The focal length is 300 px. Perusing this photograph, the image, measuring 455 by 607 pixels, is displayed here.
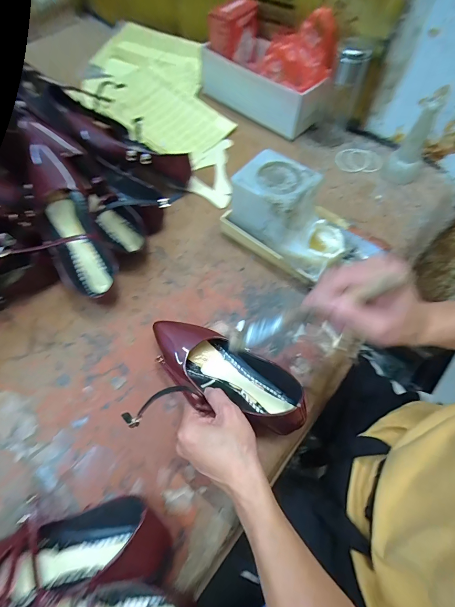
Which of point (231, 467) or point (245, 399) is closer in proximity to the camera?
point (231, 467)

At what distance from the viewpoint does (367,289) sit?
0.26 metres

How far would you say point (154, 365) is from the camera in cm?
44.2

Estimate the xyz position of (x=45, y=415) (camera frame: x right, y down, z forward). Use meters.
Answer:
(-0.254, 0.156, 0.414)

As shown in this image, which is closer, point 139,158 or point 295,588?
point 295,588

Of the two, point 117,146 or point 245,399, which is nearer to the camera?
point 245,399

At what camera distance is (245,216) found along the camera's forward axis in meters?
0.51

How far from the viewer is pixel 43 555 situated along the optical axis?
32.2cm

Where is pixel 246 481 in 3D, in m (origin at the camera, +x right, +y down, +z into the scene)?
(0.019, 0.177, 0.294)

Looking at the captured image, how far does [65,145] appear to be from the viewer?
446mm

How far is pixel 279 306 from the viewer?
49.6 centimetres

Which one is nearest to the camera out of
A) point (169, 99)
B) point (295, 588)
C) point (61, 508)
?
point (295, 588)

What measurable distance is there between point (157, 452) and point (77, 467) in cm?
10.1

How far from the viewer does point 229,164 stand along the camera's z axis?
675 millimetres

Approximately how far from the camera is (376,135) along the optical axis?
67.3cm

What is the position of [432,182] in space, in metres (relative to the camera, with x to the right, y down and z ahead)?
(0.432, -0.255, 0.630)

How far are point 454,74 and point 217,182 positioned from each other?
1.484 feet

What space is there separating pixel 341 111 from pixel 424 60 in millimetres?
158

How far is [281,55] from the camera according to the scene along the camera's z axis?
2.043 ft

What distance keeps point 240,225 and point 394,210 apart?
31.4cm

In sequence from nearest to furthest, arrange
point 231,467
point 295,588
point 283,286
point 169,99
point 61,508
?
point 295,588 → point 231,467 → point 61,508 → point 283,286 → point 169,99

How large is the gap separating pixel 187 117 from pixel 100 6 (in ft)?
2.08

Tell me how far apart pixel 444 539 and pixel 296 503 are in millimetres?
262
